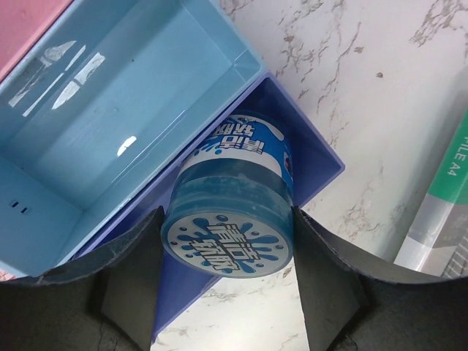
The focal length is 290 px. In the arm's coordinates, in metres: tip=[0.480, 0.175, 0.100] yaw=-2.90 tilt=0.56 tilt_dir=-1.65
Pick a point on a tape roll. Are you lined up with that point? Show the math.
Tape roll: at (228, 219)
Spot straight below the gripper: (229, 215)
Error right in the image ≈ -0.005 m
Error up in the image ≈ 0.013 m
Image right, in the arm's axes = (cos(yaw), sin(yaw)) = (cos(-2.90), sin(-2.90)) = (-0.971, -0.239)
Image up, in the arm's axes = (-sin(yaw), cos(yaw)) = (0.239, -0.971)
Move = error right × image right + error up × image up = -0.005 × (-0.971, -0.239) + 0.013 × (0.239, -0.971) = (0.008, -0.011) m
New position = tip + move = (0.480, 0.175) + (0.008, -0.011) = (0.488, 0.164) m
Length of the move = √(0.008² + (-0.011)²) = 0.014 m
Lined up (within 0.02 m)? 0.014 < 0.02, so yes
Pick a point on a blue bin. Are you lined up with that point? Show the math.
Blue bin: at (124, 139)
Spot straight below the gripper: (229, 215)
Error right in the image ≈ -0.060 m
Error up in the image ≈ 0.027 m
Image right, in the arm's axes = (cos(yaw), sin(yaw)) = (cos(-2.90), sin(-2.90)) = (-0.971, -0.239)
Image up, in the arm's axes = (-sin(yaw), cos(yaw)) = (0.239, -0.971)
Move = error right × image right + error up × image up = -0.060 × (-0.971, -0.239) + 0.027 × (0.239, -0.971) = (0.065, -0.012) m
New position = tip + move = (0.480, 0.175) + (0.065, -0.012) = (0.545, 0.163) m
Length of the move = √(0.065² + (-0.012)²) = 0.066 m
Lined up (within 0.02 m)? 0.066 ≥ 0.02, so no
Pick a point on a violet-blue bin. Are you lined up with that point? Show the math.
Violet-blue bin: at (318, 153)
Spot straight below the gripper: (229, 215)
Error right in the image ≈ 0.060 m
Error up in the image ≈ 0.024 m
Image right, in the arm's axes = (cos(yaw), sin(yaw)) = (cos(-2.90), sin(-2.90)) = (-0.971, -0.239)
Image up, in the arm's axes = (-sin(yaw), cos(yaw)) = (0.239, -0.971)
Move = error right × image right + error up × image up = 0.060 × (-0.971, -0.239) + 0.024 × (0.239, -0.971) = (-0.053, -0.038) m
New position = tip + move = (0.480, 0.175) + (-0.053, -0.038) = (0.427, 0.137) m
Length of the move = √((-0.053)² + (-0.038)²) = 0.065 m
Lined up (within 0.02 m)? 0.065 ≥ 0.02, so no
